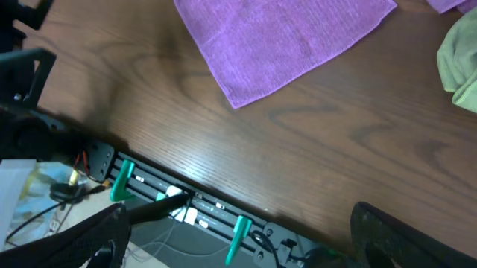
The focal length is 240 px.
From the lens, the cloth seen at column 457, row 50 is about 32.9 cm away.
Relative to the gripper, the cloth seen at column 457, row 50 is on the right.
To point straight at the cloth seen at column 457, row 50, the robot's hand shifts in its camera picture up.
